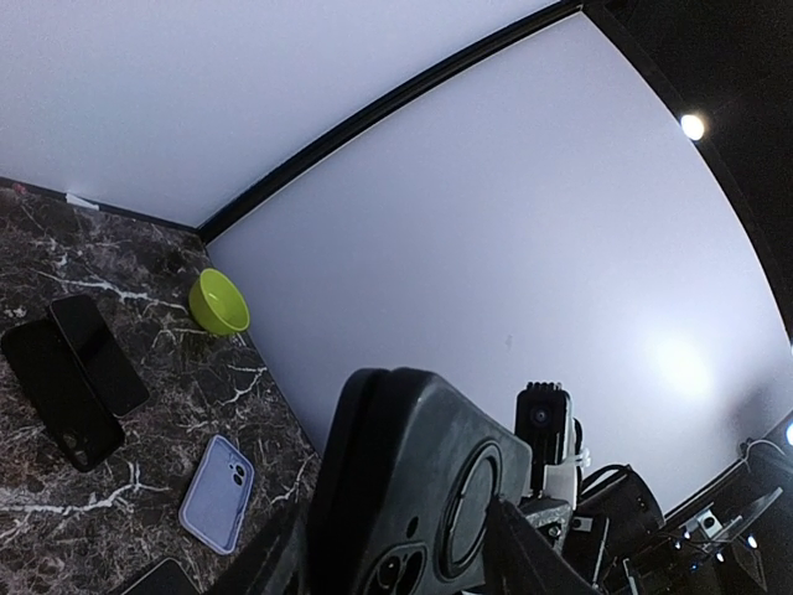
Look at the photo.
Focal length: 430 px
Prompt: Suppose the phone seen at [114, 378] and a cup placed at the exact middle of the image trade positions. Which way does the cup travel, left or right?
Response: Left.

Prompt: Pushing the phone from its right side in the image, would it travel toward the middle or the edge of the photo?
Response: The edge.

